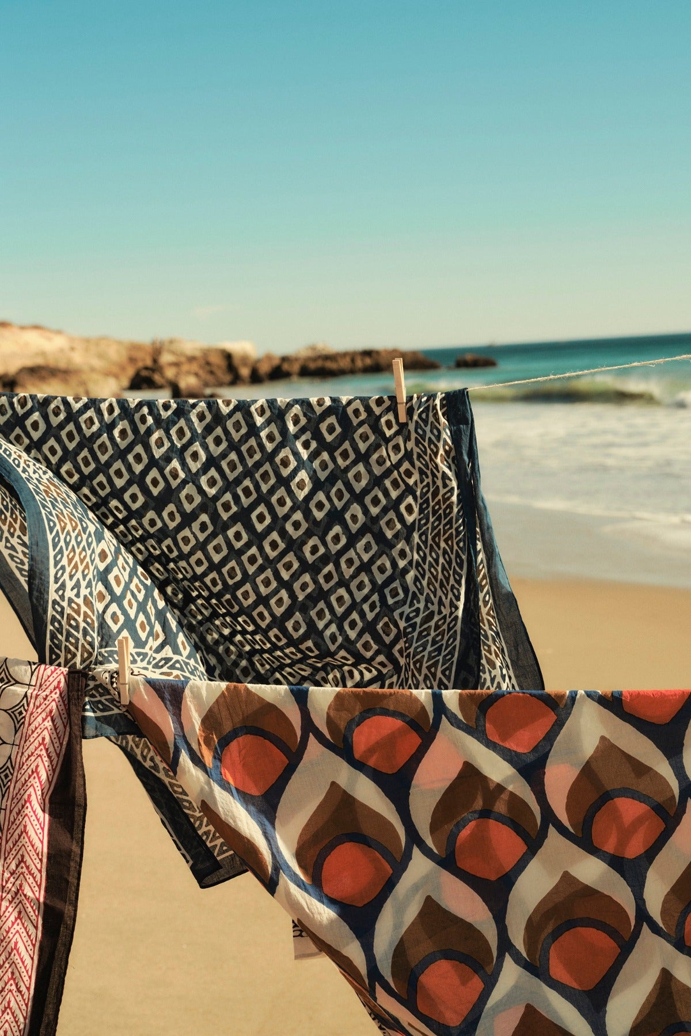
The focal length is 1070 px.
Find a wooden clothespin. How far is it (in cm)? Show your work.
Pixel: (123, 668)
Edges: (123, 633), (123, 704)
Size in pixels = 704 - 633 = 71 px
Real size ≈ 7.2 cm
Distance from the camera = focal length × real size / size in pixels = 1070 × 7.2 / 71 = 108.5 cm
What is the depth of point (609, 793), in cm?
101.4
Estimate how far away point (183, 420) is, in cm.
139.5
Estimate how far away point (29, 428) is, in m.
1.376
